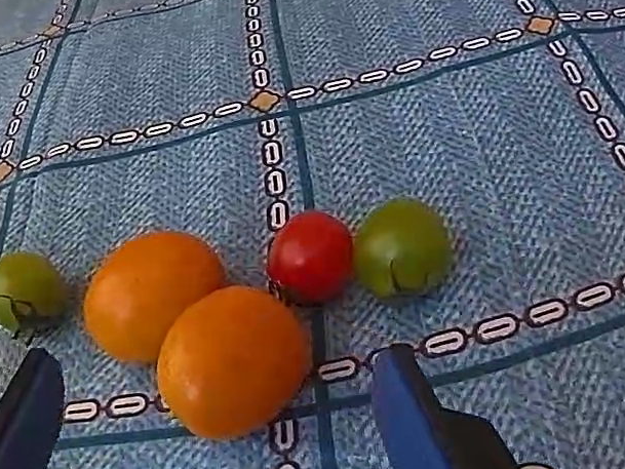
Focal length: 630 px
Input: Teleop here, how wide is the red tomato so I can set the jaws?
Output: Roughly 0.025 meters.
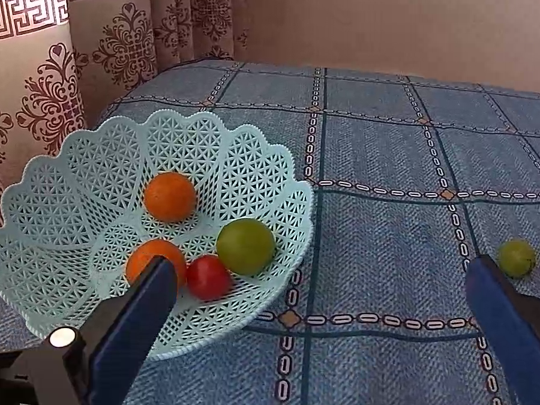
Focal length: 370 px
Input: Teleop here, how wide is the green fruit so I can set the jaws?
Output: Roughly 0.034 meters.
